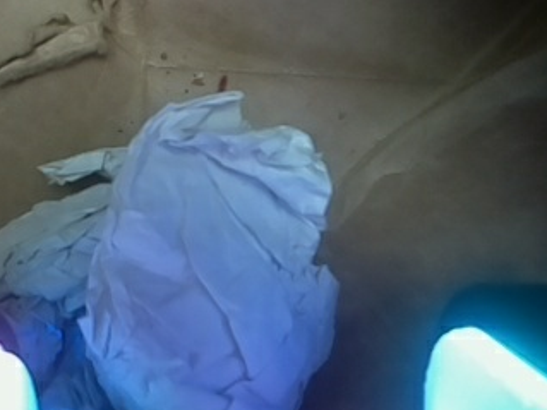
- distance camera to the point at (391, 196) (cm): 9.7
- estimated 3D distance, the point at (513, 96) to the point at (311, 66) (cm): 3.3
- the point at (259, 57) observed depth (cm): 9.0
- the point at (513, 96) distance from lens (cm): 9.3
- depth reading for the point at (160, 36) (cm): 8.6
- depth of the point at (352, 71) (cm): 9.2
